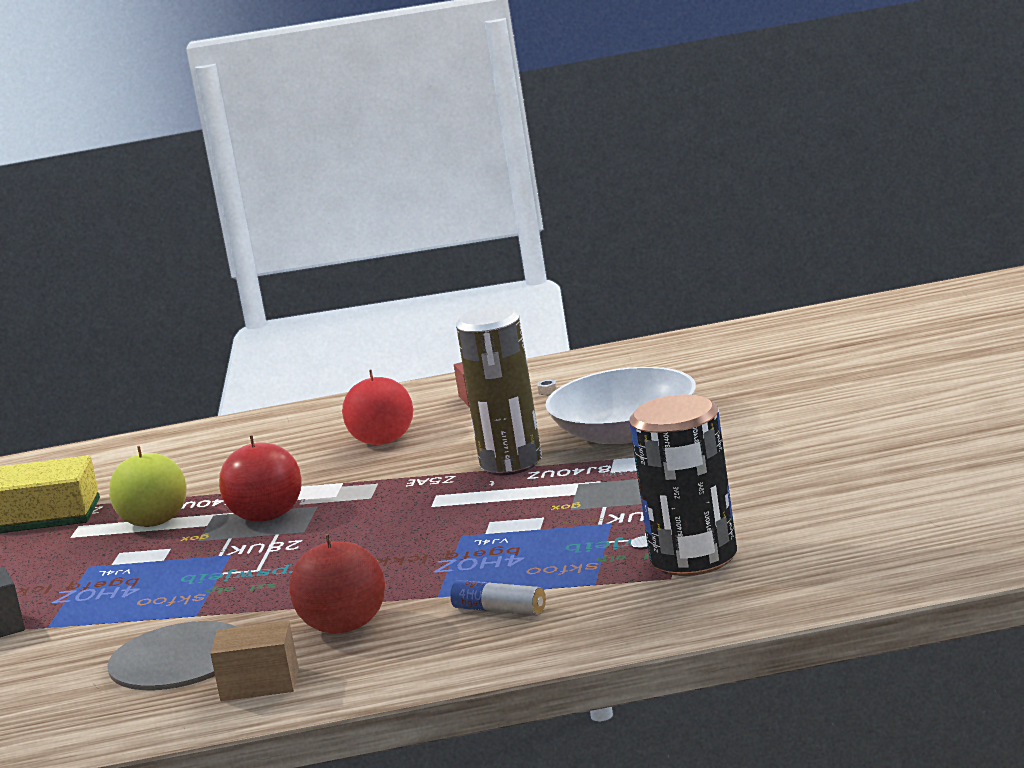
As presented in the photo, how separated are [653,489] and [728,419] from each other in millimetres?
318

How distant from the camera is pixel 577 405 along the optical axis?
2323mm

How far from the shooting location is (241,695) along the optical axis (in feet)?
6.296

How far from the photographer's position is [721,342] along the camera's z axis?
2.467m

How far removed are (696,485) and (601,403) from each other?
0.371 meters

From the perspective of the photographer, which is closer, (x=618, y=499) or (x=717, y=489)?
(x=717, y=489)

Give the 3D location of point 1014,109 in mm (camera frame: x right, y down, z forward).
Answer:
(1067, -583, 5719)

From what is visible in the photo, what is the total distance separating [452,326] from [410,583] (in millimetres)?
1434

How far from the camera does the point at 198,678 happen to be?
195.6cm

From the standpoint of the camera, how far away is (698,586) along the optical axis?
1.980m

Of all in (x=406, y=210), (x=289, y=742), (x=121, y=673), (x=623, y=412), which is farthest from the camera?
(x=406, y=210)

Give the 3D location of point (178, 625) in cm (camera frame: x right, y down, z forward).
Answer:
(-25.4, 18.4, 204.7)

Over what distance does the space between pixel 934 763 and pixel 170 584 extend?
4.301 feet

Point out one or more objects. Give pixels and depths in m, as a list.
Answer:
- nut (547, 387): 2.404 m
- block (254, 661): 1.910 m

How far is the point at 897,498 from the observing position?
2.075 m

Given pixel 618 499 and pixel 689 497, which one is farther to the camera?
pixel 618 499

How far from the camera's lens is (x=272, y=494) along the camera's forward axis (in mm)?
2196

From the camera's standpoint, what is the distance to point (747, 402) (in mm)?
2315
